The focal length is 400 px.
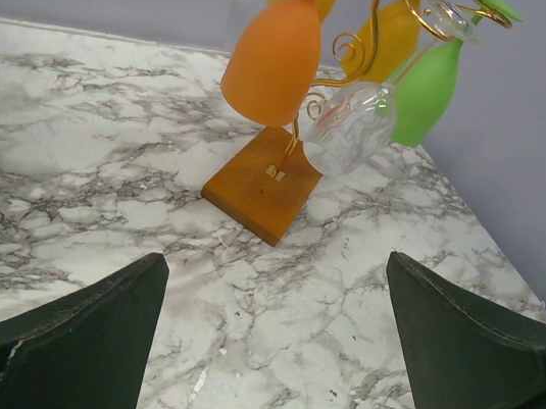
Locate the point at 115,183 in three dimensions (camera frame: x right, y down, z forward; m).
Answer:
(-0.187, -0.026, 0.487)

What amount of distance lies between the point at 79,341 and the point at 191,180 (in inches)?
18.09

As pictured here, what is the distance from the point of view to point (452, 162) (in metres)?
0.87

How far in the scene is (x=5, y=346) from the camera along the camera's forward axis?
70 millimetres

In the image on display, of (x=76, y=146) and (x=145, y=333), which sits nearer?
(x=145, y=333)

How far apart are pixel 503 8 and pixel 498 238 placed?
22.48 inches

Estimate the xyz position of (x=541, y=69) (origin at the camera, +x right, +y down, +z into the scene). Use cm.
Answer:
(49.7, -25.0, 71.0)

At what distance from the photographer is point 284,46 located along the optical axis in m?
0.34

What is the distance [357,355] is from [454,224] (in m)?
0.40

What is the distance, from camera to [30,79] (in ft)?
1.75

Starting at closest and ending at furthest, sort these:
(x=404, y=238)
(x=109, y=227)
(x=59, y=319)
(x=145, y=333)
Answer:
(x=59, y=319) < (x=145, y=333) < (x=109, y=227) < (x=404, y=238)

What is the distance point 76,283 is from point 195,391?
156 millimetres

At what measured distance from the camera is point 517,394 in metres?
0.06

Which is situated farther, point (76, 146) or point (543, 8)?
point (543, 8)

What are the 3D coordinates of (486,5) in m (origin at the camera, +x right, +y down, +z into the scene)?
(0.199, -0.186, 0.361)

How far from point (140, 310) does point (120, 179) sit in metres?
0.40

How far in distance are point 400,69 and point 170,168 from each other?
1.025ft

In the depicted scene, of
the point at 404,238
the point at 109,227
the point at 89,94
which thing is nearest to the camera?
the point at 109,227

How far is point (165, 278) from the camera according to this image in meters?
0.15

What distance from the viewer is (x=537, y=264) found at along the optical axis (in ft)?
2.45

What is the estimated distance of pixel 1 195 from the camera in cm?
42.1

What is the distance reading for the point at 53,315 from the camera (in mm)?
90

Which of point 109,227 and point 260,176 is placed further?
point 260,176
